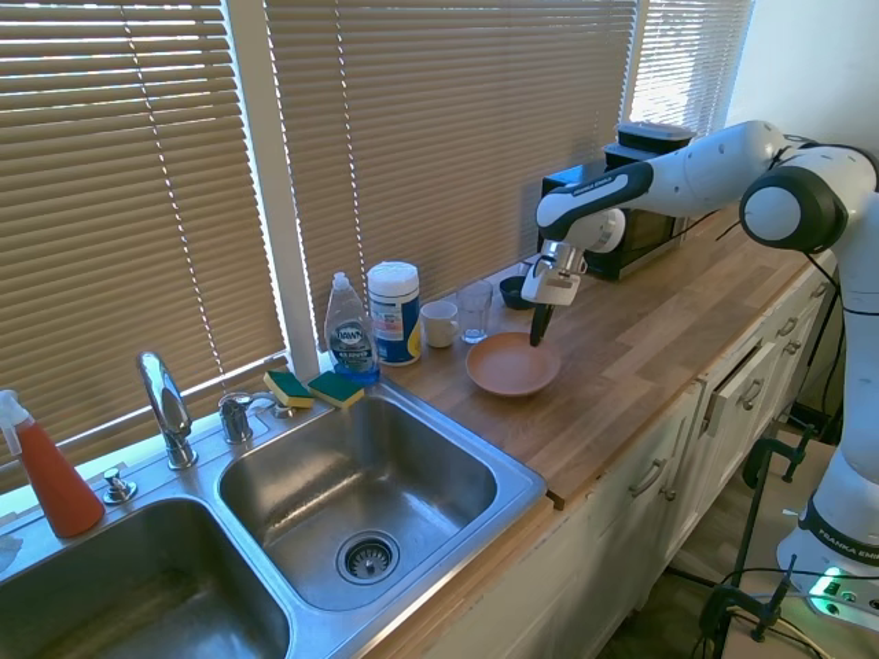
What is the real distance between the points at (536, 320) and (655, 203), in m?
0.379
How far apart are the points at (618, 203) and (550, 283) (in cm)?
26.1
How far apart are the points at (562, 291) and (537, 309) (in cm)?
6.9
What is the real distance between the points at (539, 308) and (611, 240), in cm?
21.0
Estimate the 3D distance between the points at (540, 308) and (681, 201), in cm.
38.8
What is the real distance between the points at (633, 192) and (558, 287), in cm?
32.5
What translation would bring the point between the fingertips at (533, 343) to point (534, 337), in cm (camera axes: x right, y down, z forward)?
0.1, -1.5, -1.3
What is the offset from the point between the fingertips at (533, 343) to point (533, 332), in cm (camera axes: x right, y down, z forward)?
-0.2, -2.4, -1.3
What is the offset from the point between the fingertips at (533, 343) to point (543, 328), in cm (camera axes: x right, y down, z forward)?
1.8, -3.3, -1.3
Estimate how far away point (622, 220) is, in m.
1.032
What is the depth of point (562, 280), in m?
1.171
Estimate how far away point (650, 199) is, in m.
0.864
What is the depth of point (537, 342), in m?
1.185
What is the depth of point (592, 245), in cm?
104.1
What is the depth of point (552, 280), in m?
1.135
